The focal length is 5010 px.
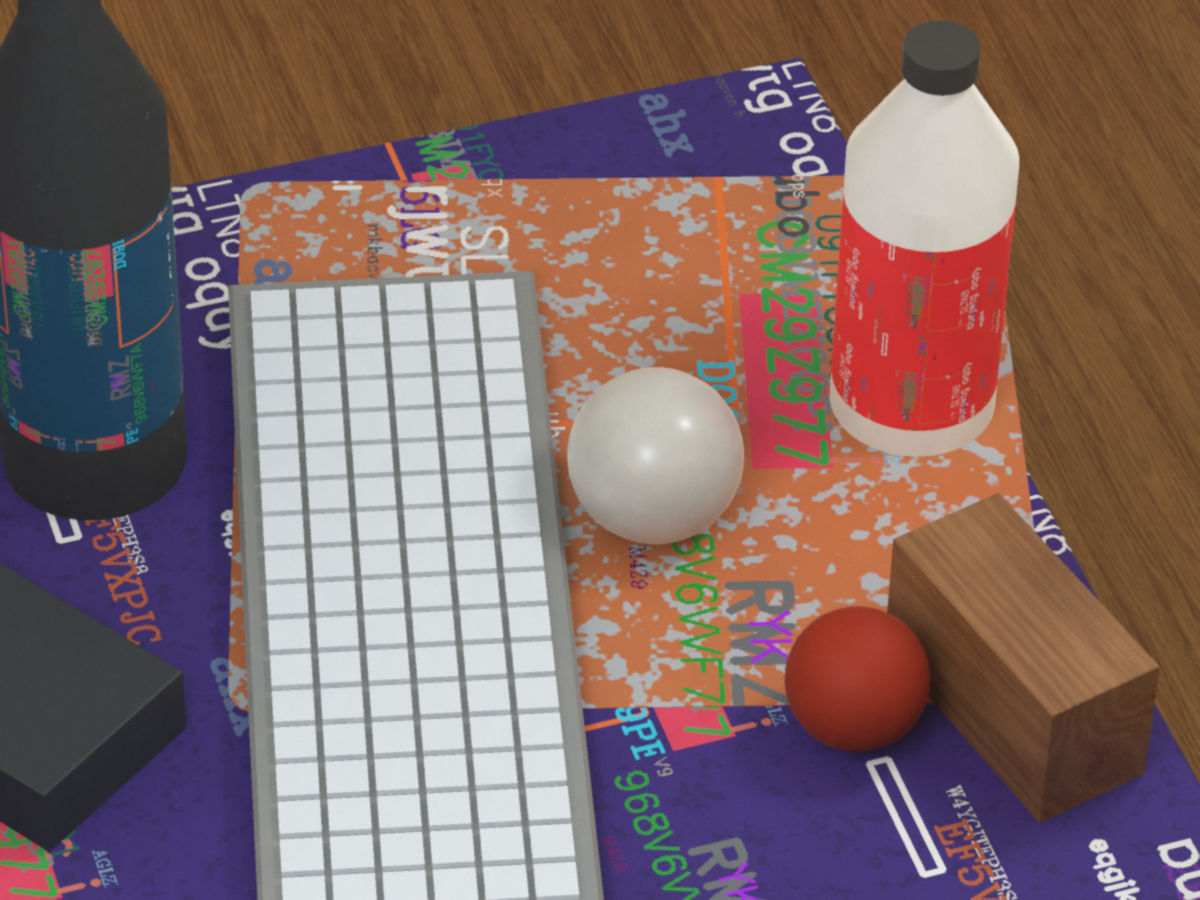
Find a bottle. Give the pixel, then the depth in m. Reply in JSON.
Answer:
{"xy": [924, 255], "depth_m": 1.993}

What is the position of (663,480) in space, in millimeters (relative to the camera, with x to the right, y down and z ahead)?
(25, 12, 1987)

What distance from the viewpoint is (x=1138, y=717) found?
75.68 inches

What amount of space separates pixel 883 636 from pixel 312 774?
0.741ft

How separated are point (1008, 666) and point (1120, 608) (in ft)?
4.50

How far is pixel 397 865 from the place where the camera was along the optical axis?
1.89 m

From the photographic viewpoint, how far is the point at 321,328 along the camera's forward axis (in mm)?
2097

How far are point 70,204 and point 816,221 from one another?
0.39m

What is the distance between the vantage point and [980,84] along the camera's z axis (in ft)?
11.91

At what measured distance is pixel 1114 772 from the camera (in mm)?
1938

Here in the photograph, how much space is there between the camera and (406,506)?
202.6 centimetres

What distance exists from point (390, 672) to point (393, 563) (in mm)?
59

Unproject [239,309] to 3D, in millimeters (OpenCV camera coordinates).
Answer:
(-152, -59, 2109)

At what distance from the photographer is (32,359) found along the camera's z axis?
1981 mm

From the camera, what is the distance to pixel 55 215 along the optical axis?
192.1cm

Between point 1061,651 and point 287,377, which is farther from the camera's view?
point 287,377

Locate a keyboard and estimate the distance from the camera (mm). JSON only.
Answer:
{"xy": [406, 595], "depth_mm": 1994}

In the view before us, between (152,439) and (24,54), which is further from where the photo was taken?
(152,439)
